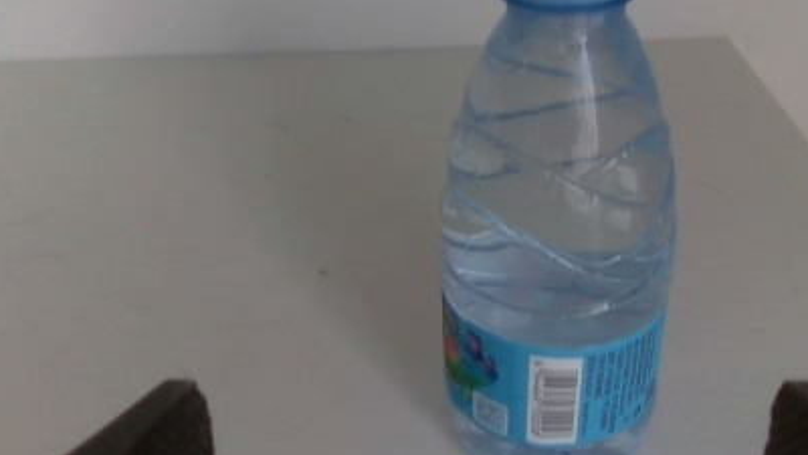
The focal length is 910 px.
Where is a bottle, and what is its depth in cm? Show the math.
Location: (560, 170)
Endpoints: (443, 198), (673, 198)
Span in the image = 673 − 443 = 230 px
Physical span ≈ 5.9 cm
Depth = focal length × physical span ÷ span in the image = 910 × 5.9 ÷ 230 = 23.3 cm
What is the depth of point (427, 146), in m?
0.46
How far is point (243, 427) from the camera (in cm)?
29.9
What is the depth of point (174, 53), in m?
0.56
